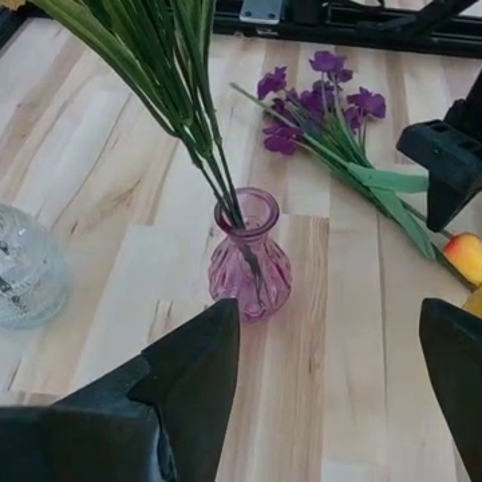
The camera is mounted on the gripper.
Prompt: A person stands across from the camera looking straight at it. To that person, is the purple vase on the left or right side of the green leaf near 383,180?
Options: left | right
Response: right

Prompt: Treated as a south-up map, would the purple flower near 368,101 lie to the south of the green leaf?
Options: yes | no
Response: yes

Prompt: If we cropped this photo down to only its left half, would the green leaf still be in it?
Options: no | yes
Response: no

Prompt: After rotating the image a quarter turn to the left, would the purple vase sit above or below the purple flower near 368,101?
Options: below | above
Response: below

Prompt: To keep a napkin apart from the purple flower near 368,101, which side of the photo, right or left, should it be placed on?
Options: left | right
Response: left

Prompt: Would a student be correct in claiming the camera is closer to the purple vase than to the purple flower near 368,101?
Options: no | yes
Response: yes

